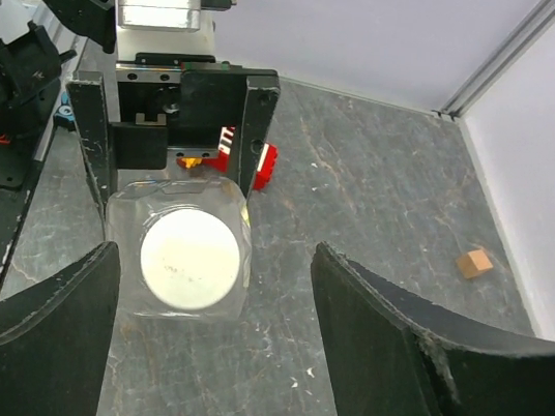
The cap near (191, 259) or the spot at pixel (381, 32), which one's closer?
The cap near (191, 259) is nearer.
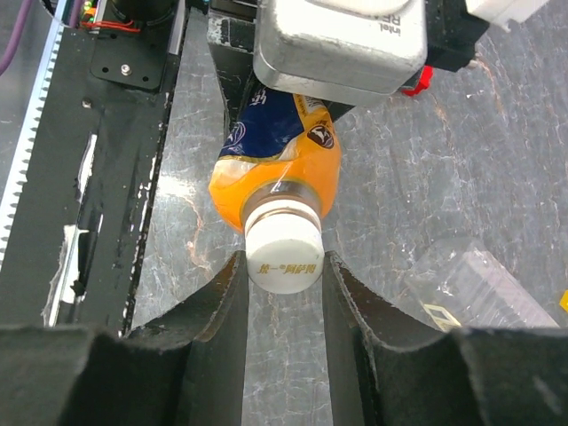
The white cap near (284, 257) or the spot at pixel (316, 320), which one's closer?
The white cap near (284, 257) is nearer.
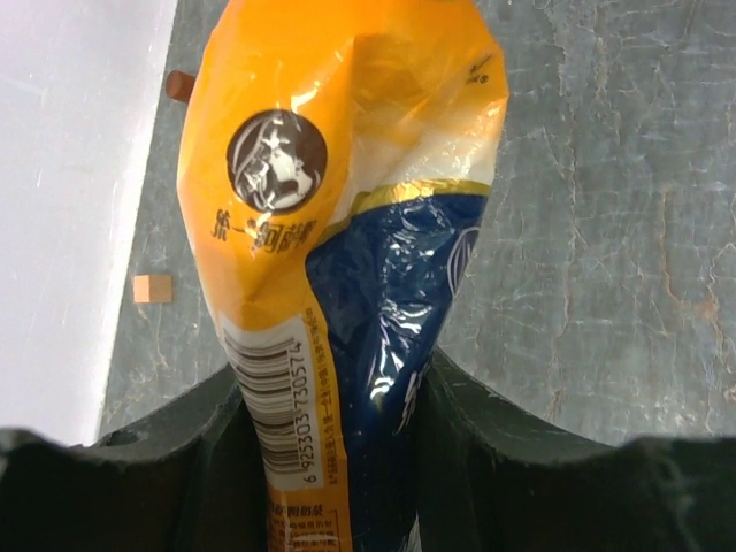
The small orange bottle near (337, 173) or the spot at pixel (728, 328), which one's closer?
The small orange bottle near (337, 173) is nearer.
